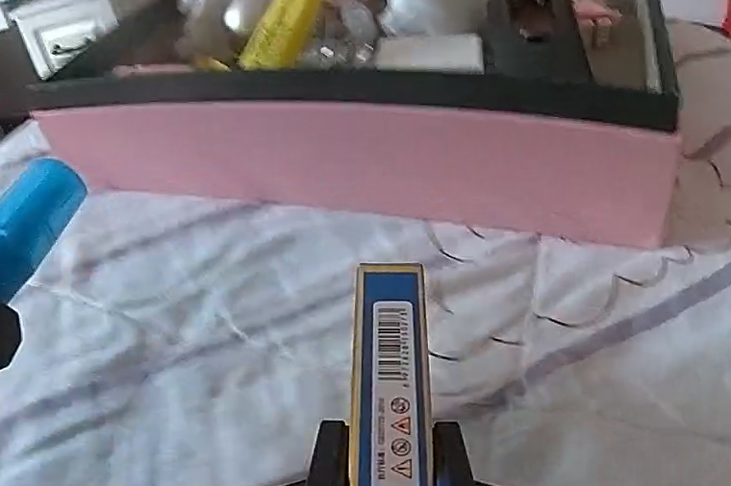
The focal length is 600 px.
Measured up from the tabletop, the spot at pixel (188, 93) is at 0.049 m.
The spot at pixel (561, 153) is 0.033 m above the tabletop.
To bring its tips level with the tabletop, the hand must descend 0.018 m.
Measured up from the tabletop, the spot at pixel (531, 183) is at 0.019 m.
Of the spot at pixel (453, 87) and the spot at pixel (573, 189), the spot at pixel (453, 87) is higher.
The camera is 0.135 m above the tabletop.
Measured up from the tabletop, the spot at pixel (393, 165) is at 0.022 m.
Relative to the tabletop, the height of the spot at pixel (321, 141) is 0.030 m.
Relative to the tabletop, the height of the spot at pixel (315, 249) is 0.000 m.
